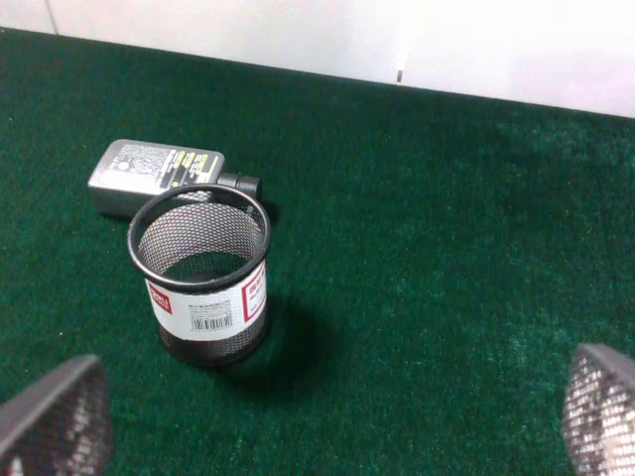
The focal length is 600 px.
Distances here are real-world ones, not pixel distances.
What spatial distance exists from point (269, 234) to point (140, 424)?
14.9 cm

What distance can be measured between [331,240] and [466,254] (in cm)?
11.3

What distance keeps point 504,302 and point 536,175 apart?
165 millimetres

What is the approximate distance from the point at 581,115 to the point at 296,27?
31.8 centimetres

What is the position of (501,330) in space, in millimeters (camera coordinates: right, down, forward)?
(136, 69, 453)

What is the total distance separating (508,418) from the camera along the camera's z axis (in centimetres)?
40.6

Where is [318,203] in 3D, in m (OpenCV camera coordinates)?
(-0.001, -0.031, 0.538)

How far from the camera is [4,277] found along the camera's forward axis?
1.535 ft

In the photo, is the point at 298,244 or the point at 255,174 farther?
the point at 255,174

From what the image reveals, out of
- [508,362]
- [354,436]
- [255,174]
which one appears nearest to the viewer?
[354,436]

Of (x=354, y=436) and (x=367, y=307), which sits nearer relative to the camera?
(x=354, y=436)

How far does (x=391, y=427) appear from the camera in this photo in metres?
0.398

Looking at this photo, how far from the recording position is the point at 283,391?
412 millimetres

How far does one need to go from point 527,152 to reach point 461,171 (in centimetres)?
7.6

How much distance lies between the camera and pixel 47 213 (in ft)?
1.687

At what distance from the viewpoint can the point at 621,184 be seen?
0.572 metres

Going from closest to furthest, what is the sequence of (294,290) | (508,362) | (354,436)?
(354,436)
(508,362)
(294,290)

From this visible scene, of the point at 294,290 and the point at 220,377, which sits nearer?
the point at 220,377

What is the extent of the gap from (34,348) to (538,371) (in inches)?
13.96

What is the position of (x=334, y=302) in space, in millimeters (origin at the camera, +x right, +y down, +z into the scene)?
(12, 49, 463)

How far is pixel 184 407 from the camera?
0.401 meters

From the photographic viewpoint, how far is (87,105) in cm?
62.0

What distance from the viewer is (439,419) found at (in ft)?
1.322
